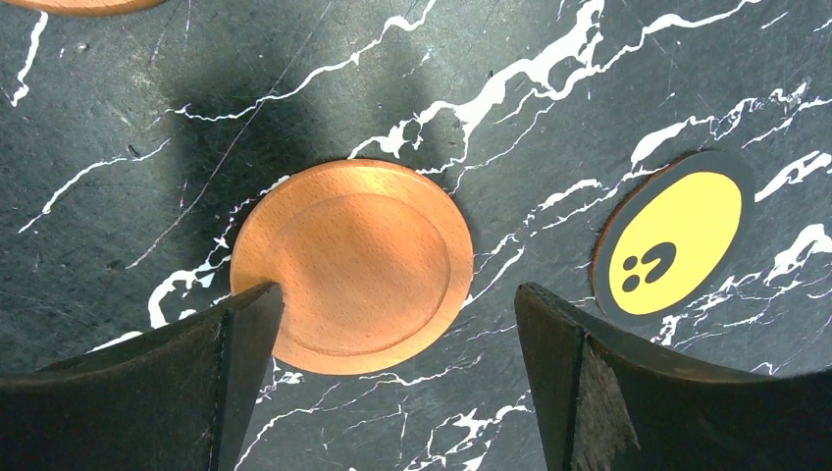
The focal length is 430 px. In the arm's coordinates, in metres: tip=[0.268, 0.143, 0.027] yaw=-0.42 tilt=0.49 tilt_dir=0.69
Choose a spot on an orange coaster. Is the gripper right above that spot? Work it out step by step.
Orange coaster: at (353, 235)
Spot straight below the gripper: (389, 276)
Error right in the image ~ -0.013 m
Error up in the image ~ 0.018 m
Image right, in the arm's axes = (cos(yaw), sin(yaw)) = (cos(-0.42), sin(-0.42)) = (0.913, -0.408)
Image up, in the arm's axes = (-sin(yaw), cos(yaw)) = (0.408, 0.913)
Move = error right * image right + error up * image up = -0.013 * (0.913, -0.408) + 0.018 * (0.408, 0.913) = (-0.005, 0.022) m
New position = tip + move = (0.268, 0.143) + (-0.005, 0.022) = (0.263, 0.165) m
Length of the move = sqrt((-0.005)**2 + 0.022**2) = 0.023 m
Lined up (within 0.02 m)? 0.023 >= 0.02, so no
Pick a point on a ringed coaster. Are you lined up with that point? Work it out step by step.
Ringed coaster: at (674, 230)
Spot straight below the gripper: (389, 276)
Error right in the image ~ 0.134 m
Error up in the image ~ 0.001 m
Image right, in the arm's axes = (cos(yaw), sin(yaw)) = (cos(-0.42), sin(-0.42)) = (0.913, -0.408)
Image up, in the arm's axes = (-sin(yaw), cos(yaw)) = (0.408, 0.913)
Move = error right * image right + error up * image up = 0.134 * (0.913, -0.408) + 0.001 * (0.408, 0.913) = (0.123, -0.054) m
New position = tip + move = (0.268, 0.143) + (0.123, -0.054) = (0.391, 0.089) m
Length of the move = sqrt(0.123**2 + (-0.054)**2) = 0.134 m
Lined up (within 0.02 m)? 0.134 >= 0.02, so no
